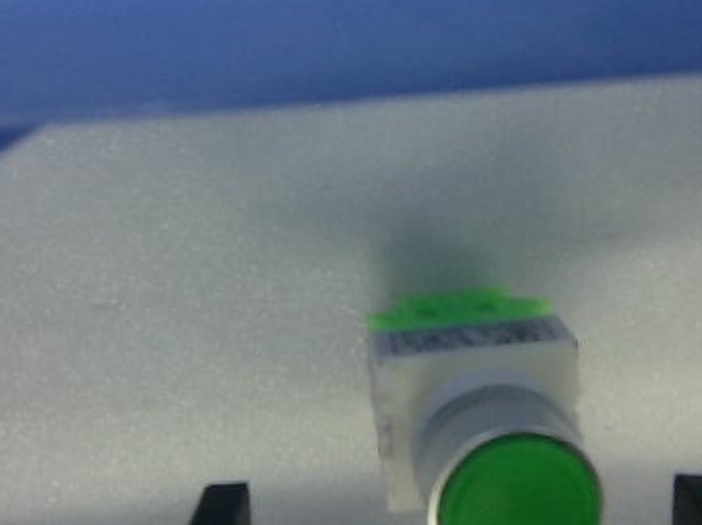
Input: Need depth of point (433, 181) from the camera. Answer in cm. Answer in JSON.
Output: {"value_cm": 20.7}
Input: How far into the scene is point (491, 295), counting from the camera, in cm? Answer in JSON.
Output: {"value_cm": 21.5}
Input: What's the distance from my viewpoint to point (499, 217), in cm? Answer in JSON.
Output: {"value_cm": 21.0}
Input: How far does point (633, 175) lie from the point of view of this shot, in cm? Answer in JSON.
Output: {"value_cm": 20.7}
